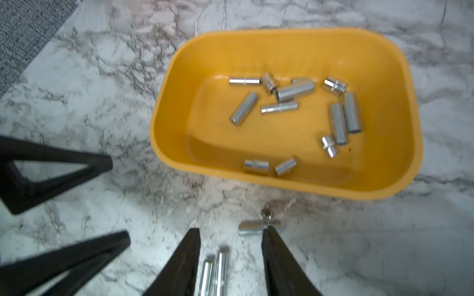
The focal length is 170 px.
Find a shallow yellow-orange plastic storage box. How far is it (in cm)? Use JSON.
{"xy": [198, 143], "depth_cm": 23.7}
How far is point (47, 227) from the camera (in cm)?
23.9
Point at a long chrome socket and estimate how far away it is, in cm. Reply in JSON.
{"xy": [249, 102], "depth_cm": 23.0}
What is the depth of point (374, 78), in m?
0.18
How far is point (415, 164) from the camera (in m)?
0.12
